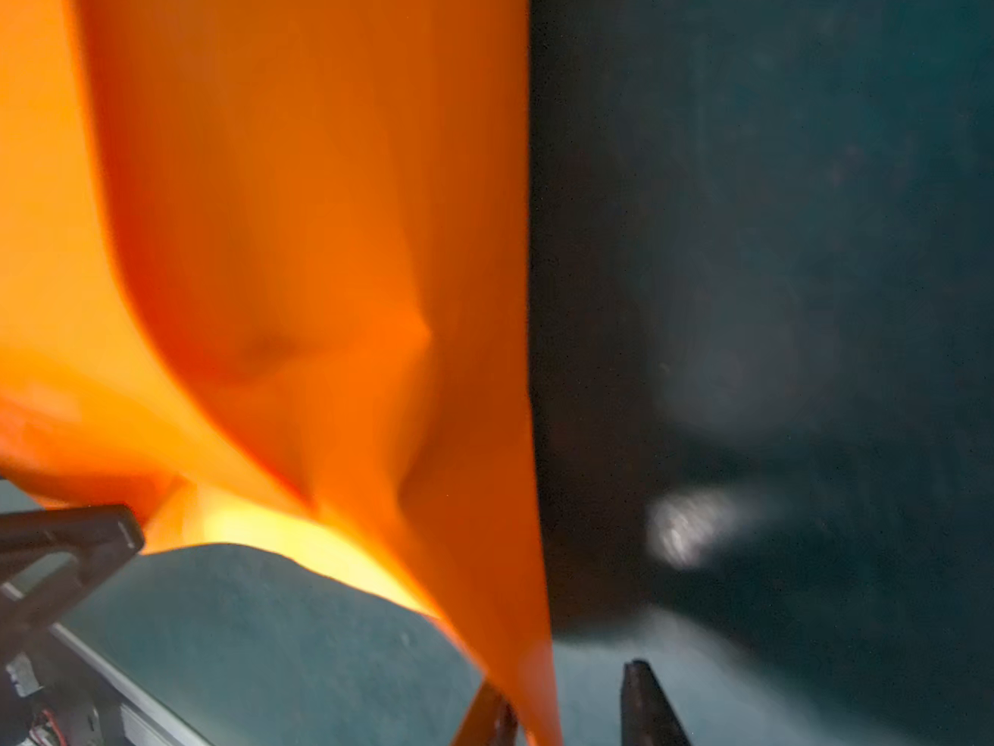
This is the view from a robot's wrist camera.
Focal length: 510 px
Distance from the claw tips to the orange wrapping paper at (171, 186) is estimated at 9.4 cm.
